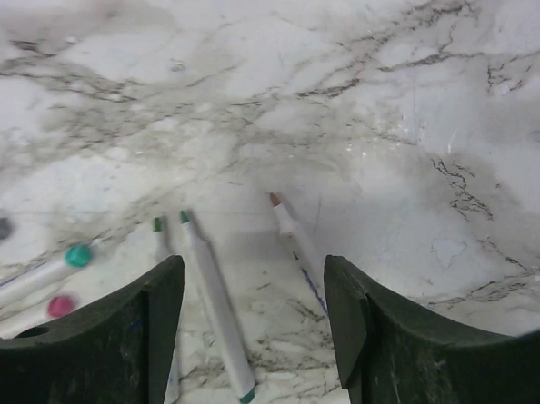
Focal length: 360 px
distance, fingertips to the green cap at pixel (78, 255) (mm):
105
